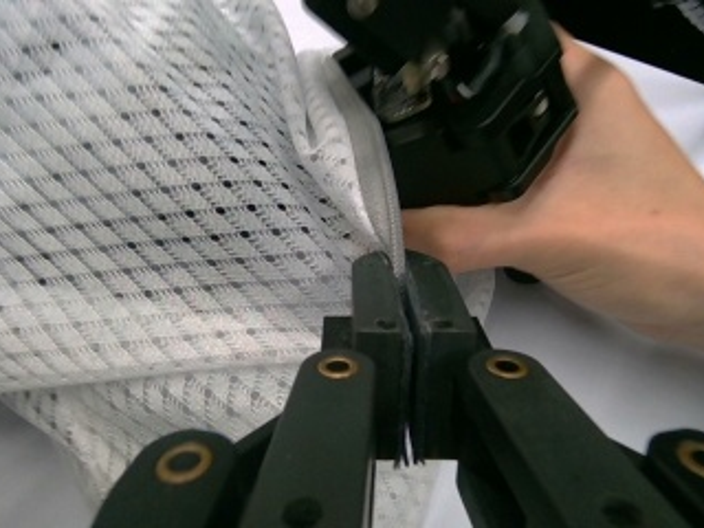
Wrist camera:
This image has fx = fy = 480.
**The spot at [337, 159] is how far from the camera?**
0.109m.

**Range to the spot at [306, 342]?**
0.126m.

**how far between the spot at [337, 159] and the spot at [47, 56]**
0.075m.

